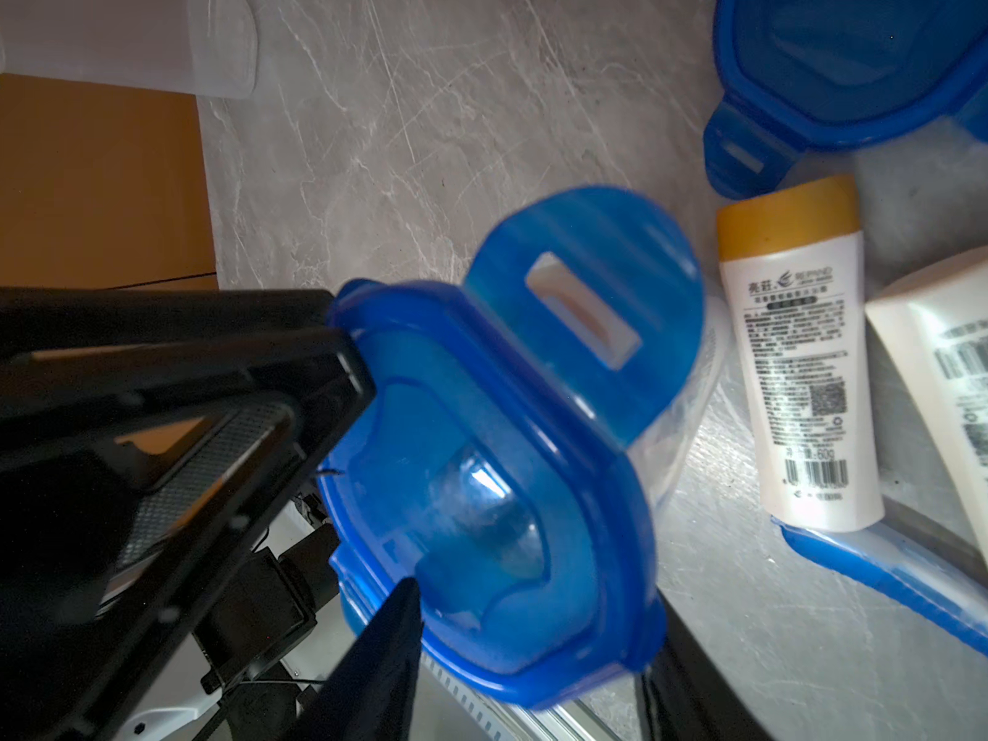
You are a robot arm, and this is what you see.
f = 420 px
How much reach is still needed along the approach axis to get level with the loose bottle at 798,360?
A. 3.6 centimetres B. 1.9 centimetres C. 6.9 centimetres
C
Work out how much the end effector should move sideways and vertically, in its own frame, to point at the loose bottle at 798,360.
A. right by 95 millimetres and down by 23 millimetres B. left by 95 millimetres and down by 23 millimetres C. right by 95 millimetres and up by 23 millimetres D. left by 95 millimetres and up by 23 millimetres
C
